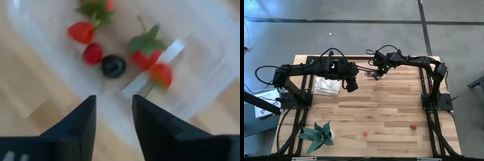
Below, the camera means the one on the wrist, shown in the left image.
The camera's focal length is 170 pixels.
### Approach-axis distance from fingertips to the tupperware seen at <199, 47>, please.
About 8.0 centimeters.

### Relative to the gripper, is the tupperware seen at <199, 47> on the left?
No.

